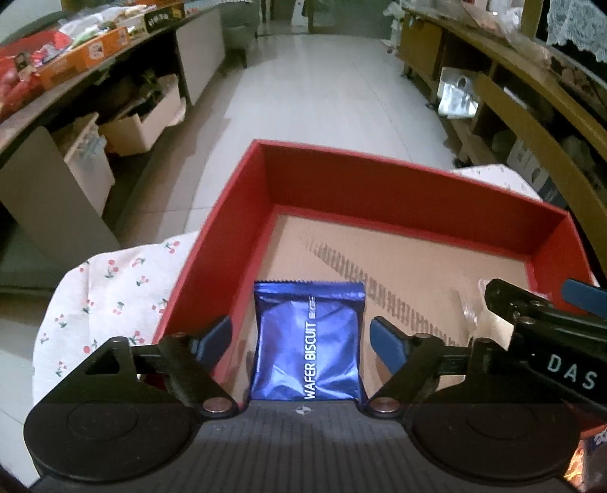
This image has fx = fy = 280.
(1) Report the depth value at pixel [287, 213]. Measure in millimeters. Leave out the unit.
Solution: 246
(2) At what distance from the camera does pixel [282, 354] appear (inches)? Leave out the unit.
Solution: 6.4
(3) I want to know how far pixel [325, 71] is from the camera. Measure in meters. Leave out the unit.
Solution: 1.147
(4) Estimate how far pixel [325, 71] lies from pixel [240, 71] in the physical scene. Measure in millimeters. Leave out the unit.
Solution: 425
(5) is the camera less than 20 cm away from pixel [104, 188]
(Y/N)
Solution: N.
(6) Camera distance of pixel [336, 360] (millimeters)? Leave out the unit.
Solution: 160
